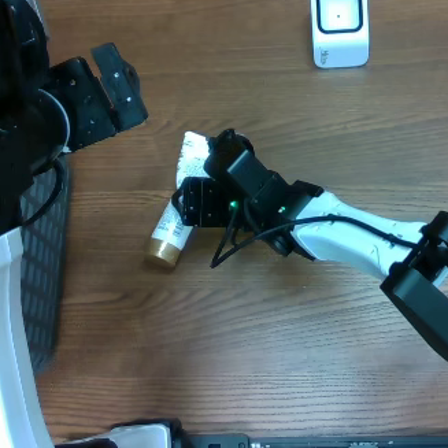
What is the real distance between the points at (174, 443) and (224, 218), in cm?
28.6
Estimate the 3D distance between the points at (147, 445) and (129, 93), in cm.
35.6
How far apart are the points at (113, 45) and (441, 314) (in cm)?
34.7
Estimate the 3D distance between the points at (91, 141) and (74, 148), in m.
0.015
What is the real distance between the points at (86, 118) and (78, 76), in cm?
3.3
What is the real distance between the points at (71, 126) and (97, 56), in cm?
6.7
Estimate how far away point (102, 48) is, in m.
0.504
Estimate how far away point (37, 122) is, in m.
0.427
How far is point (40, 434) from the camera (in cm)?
39.5
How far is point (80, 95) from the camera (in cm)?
49.0
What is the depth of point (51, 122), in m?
0.445
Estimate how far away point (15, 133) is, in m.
0.367
